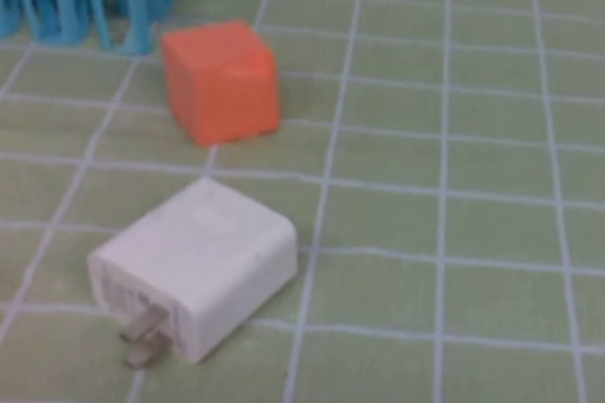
Prompt: The white plug adapter: how wide?
Options: 94 millimetres | 64 millimetres | 137 millimetres
Response: 64 millimetres

